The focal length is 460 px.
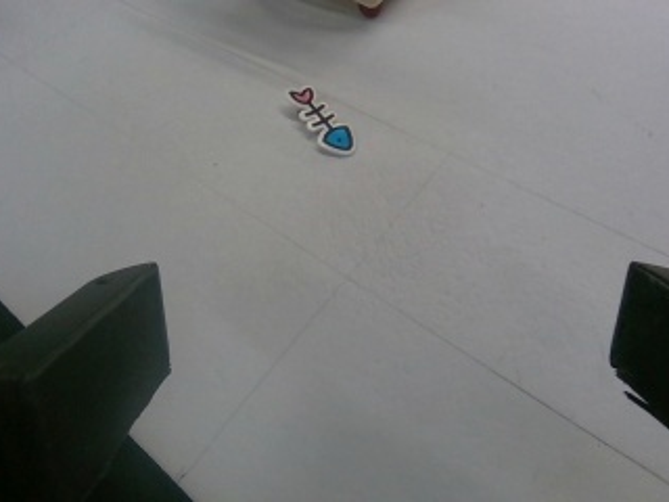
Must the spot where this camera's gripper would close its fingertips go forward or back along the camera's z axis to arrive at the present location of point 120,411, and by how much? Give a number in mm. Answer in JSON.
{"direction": "back", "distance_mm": 38}

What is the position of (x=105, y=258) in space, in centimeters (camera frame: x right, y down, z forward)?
(-11.7, 0.4, 23.5)

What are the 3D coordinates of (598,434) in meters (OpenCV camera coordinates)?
(0.101, 0.070, 0.170)

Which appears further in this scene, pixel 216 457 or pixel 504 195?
pixel 504 195

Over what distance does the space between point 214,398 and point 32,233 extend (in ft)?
0.473

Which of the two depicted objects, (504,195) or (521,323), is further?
(504,195)

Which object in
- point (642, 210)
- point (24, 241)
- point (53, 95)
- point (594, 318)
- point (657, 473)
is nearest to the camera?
point (657, 473)

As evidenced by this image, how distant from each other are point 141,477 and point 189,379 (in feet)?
0.133

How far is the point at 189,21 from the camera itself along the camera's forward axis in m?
0.335

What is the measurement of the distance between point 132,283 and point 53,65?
0.322 meters

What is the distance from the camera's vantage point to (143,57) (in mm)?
318

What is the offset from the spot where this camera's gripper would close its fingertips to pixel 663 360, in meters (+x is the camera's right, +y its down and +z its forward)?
(0.047, 0.013, -0.034)

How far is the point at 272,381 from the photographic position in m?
0.194

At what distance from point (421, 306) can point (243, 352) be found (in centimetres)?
8.2

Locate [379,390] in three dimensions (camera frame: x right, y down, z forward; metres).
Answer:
(0.019, 0.058, 0.188)

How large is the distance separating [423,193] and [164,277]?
137 millimetres

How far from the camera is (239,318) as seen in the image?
0.691ft

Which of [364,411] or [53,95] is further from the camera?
[53,95]

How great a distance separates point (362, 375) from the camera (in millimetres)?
192

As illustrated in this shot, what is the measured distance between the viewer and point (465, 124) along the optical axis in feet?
0.841

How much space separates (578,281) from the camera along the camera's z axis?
20.1 cm

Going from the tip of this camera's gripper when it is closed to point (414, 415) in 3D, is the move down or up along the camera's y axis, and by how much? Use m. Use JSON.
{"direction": "down", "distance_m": 0.059}

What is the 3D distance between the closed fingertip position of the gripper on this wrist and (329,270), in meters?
0.107

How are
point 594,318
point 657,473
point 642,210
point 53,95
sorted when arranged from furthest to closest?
point 53,95, point 642,210, point 594,318, point 657,473

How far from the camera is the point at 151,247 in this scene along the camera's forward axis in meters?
0.236

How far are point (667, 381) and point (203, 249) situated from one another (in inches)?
7.85

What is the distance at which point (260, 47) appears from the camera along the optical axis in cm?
31.1
